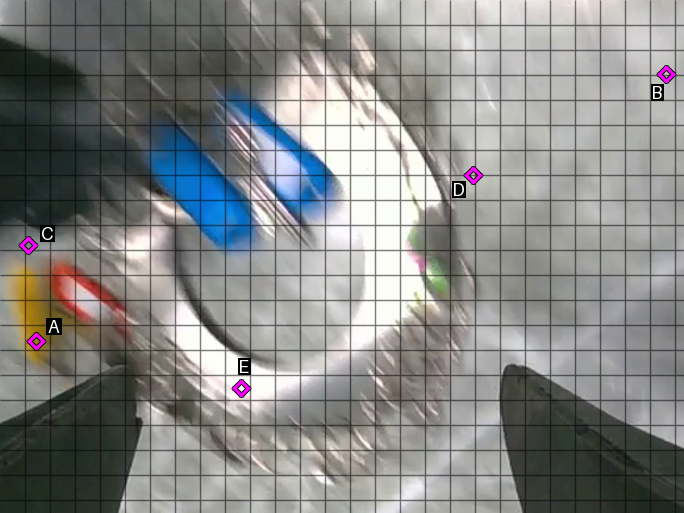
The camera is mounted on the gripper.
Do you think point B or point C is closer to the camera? point B
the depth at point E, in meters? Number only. 0.253
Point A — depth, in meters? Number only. 0.293
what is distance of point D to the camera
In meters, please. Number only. 0.186
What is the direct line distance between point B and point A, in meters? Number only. 0.271
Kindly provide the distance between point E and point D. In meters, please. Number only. 0.127
